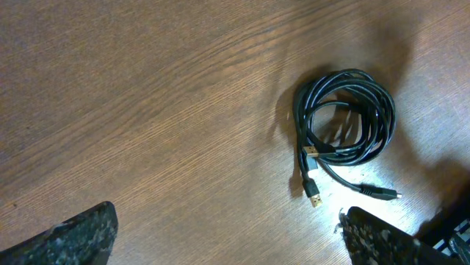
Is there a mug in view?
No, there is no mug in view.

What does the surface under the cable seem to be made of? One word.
Wood

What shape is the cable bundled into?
The cable is wound into a roughly round loop.

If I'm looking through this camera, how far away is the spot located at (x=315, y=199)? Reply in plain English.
Estimated at 279 mm.

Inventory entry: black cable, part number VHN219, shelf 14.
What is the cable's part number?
The cable's part number is VHN219.

